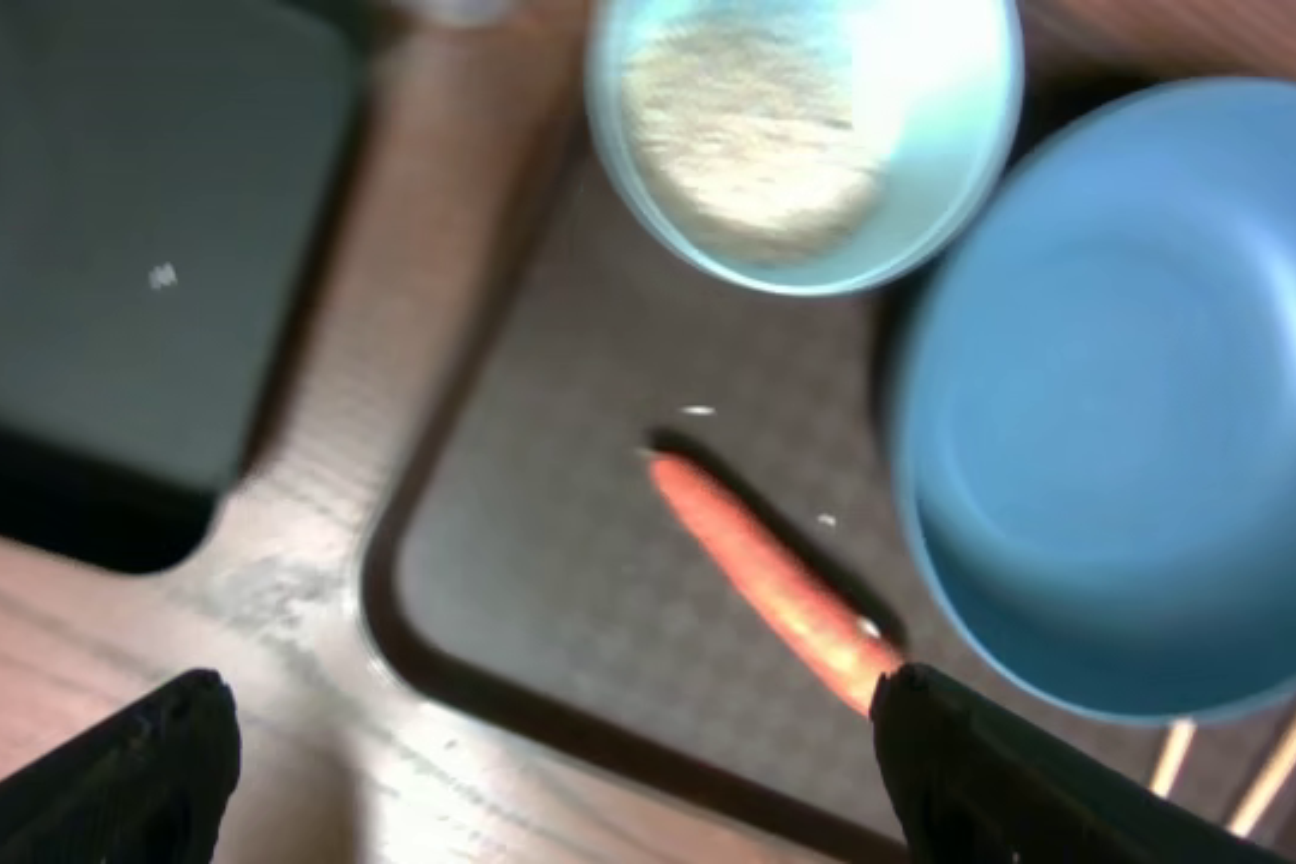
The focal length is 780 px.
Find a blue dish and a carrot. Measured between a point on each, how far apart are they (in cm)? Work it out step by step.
Blue dish: pixel (1102, 418), depth ≈ 28.6 cm
Carrot: pixel (810, 615), depth ≈ 26.3 cm
Difference across the image ≈ 13.5 cm
Depth difference = 28.6 − 26.3 = 2.3 cm
Straight-line distance = √(difference across the image² + depth difference²) = √(13.5² + 2.3²) = 13.7 cm
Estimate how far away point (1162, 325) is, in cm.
28.3
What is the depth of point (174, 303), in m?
0.253
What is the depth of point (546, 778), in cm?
29.2
